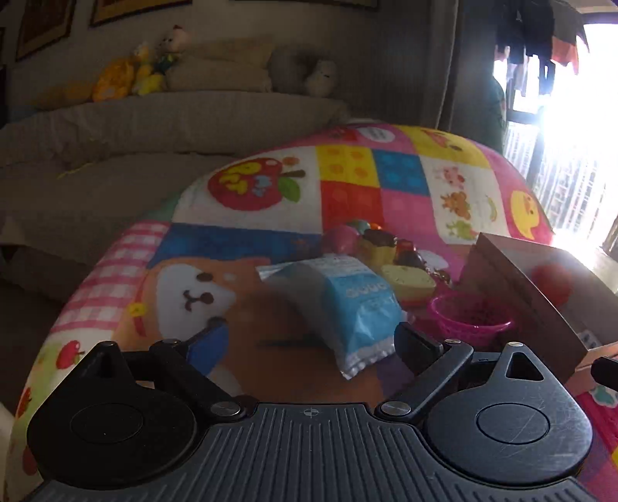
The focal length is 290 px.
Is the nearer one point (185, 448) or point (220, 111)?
point (185, 448)

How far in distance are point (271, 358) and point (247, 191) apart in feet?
0.851

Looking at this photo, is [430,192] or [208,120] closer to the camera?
[430,192]

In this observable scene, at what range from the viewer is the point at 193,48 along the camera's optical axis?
1.008 metres

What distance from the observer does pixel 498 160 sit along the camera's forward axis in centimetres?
55.7

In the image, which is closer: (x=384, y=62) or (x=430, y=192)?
(x=430, y=192)

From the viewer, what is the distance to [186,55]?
0.999 m

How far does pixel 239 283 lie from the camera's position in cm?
26.8

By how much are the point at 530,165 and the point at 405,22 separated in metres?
2.136

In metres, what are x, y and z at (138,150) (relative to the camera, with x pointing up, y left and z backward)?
(0.463, 0.756, -1.052)

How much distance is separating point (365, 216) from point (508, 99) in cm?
330.8

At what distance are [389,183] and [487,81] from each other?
993mm

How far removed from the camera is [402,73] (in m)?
0.961

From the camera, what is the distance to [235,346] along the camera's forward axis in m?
0.199

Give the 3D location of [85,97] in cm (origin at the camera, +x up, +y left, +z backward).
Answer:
(84.5, 119.8, -101.5)

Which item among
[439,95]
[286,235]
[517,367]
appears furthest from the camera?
[439,95]

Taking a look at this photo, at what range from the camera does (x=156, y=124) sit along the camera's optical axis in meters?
1.021

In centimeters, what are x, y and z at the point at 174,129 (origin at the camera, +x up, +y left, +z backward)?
(52.8, 56.8, -103.5)

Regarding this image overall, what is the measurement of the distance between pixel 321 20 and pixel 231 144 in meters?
0.751

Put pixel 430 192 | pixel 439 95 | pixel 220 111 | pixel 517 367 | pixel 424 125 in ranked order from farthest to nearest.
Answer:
pixel 220 111, pixel 424 125, pixel 439 95, pixel 430 192, pixel 517 367

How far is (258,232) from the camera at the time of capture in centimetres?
36.1

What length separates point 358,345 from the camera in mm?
176

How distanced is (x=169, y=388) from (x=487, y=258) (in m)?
0.309
